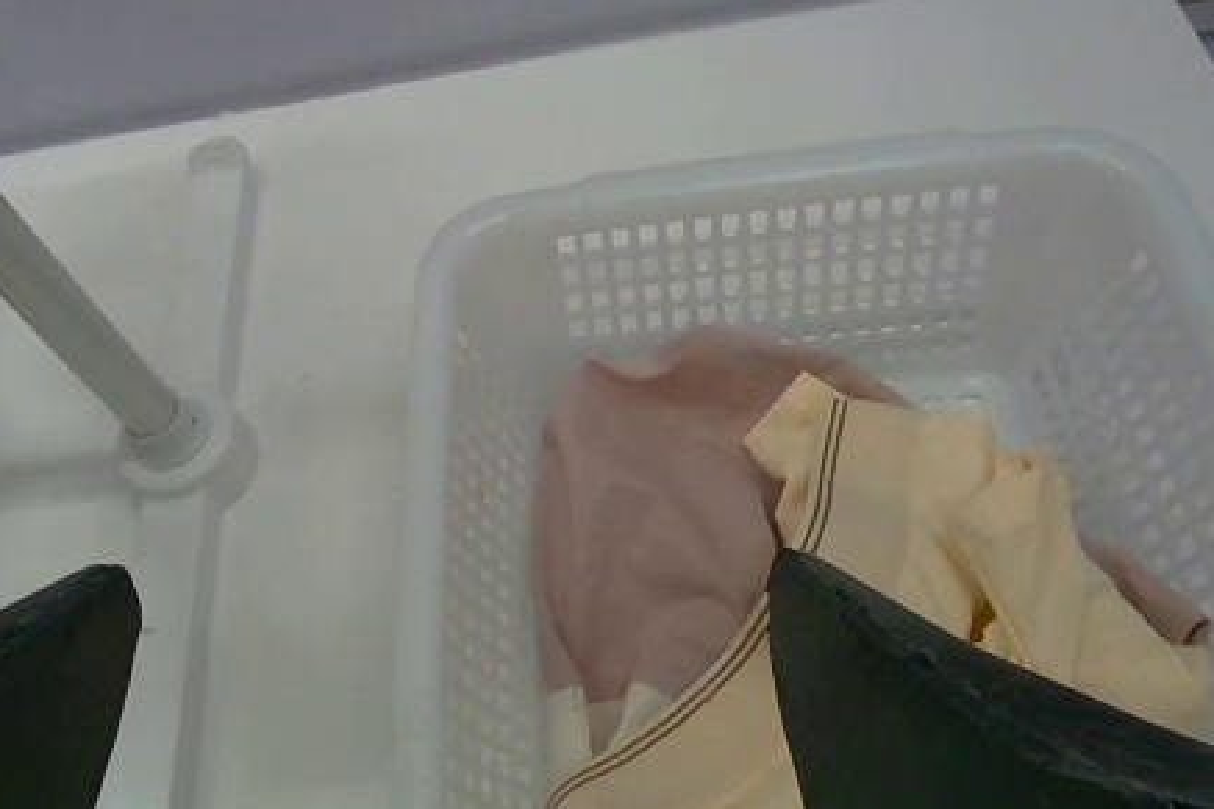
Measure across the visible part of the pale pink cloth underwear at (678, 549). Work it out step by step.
Physical size ≈ 9.5 cm
Opposite edges: (544, 454), (752, 602)
Size in pixels = √((752 - 544)² + (602 - 454)²) = 255 px
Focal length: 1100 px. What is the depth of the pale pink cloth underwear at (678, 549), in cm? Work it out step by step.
Depth = focal length · physical size / size in pixels = 1100 · 9.5 / 255 = 41.0 cm
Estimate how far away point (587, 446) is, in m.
0.42
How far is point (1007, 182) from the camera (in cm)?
38.9
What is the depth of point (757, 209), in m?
0.40
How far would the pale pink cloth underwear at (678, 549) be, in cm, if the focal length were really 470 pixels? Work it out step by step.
Depth = focal length · physical size / size in pixels = 470 · 9.5 / 255 = 17.5 cm
